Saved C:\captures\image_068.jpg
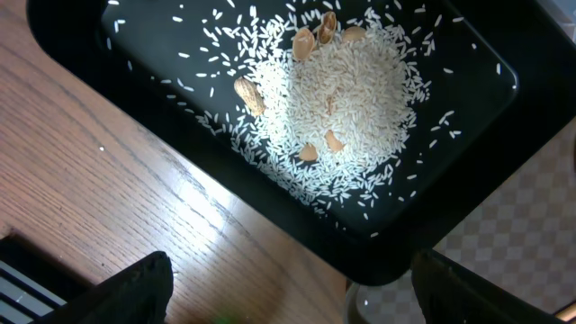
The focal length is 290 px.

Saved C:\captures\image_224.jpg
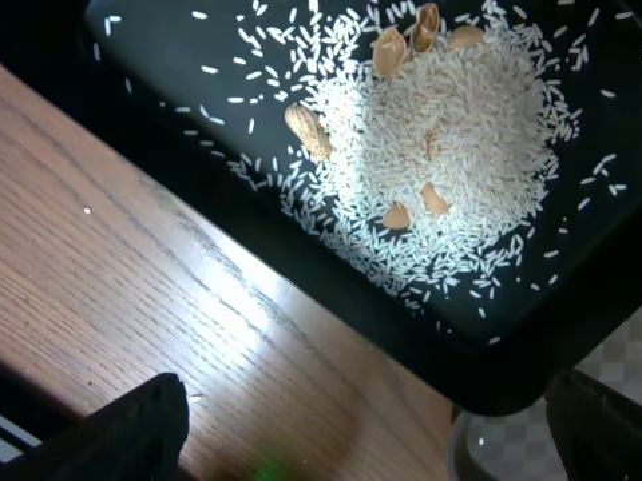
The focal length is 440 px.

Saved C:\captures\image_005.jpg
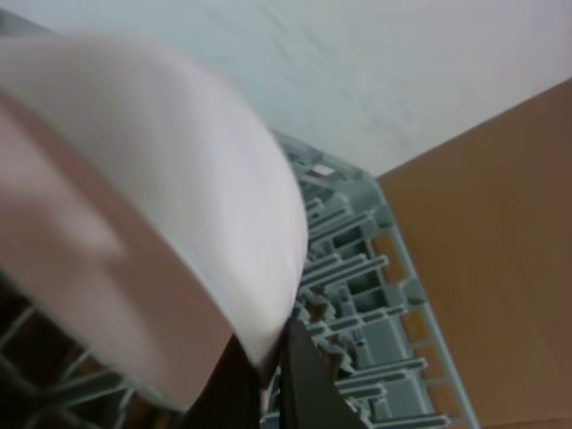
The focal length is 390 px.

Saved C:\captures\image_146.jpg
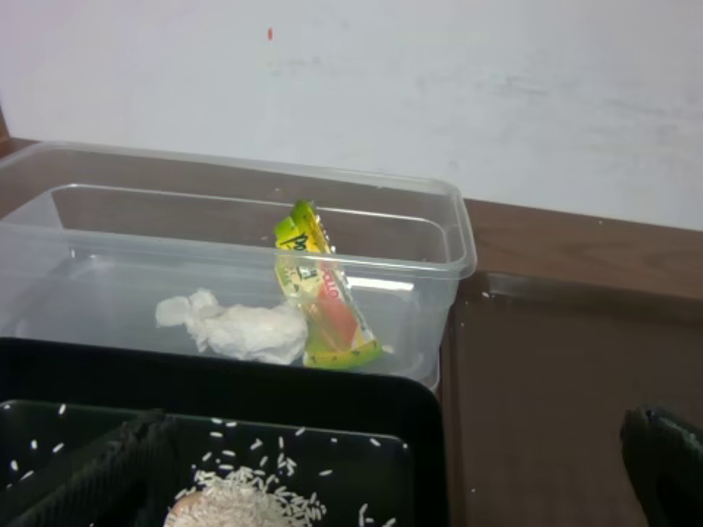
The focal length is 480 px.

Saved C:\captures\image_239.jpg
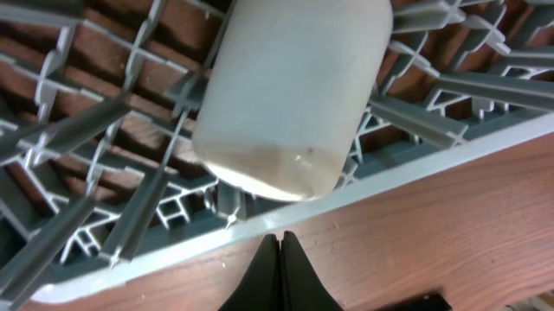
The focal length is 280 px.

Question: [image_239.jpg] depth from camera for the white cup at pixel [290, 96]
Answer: 4.2 in

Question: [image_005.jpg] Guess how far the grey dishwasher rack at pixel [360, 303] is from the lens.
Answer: 18.8 in

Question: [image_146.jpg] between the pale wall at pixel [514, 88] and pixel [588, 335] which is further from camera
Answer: the pale wall at pixel [514, 88]

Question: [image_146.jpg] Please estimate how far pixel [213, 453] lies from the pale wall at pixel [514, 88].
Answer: 18.7 in

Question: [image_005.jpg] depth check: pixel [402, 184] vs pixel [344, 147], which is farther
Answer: pixel [402, 184]

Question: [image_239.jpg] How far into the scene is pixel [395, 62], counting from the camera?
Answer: 7.6 in

